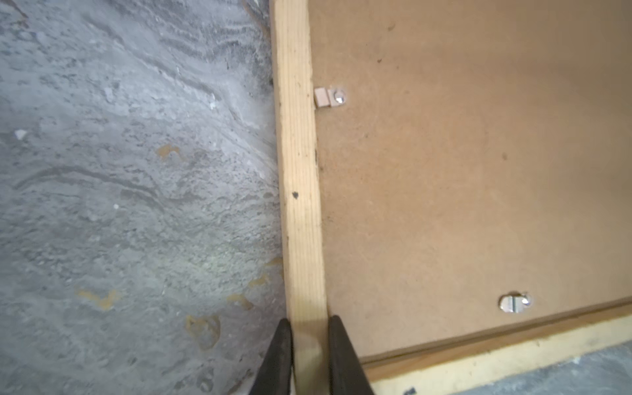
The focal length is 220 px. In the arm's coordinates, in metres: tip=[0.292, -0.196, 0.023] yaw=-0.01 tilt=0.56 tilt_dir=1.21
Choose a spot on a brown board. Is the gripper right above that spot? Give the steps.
Brown board: at (475, 143)
Where the gripper would land: (307, 331)
Offset right in the image ≈ 0.089 m
Offset up in the image ≈ 0.081 m
Image right, in the arm's axes = (cos(yaw), sin(yaw)) = (cos(-0.01), sin(-0.01)) = (1.000, -0.010)
Image up, in the arm's axes = (-sin(yaw), cos(yaw)) = (0.010, 1.000)
Move = offset right × image right + offset up × image up = 0.089 × (1.000, -0.010) + 0.081 × (0.010, 1.000) = (0.090, 0.080) m
Goal = tip + move = (0.292, -0.196) + (0.090, 0.080) = (0.382, -0.116) m
Distance to move = √(0.090² + 0.080²) = 0.120 m
Lined up (within 0.02 m)? 0.120 ≥ 0.02, so no
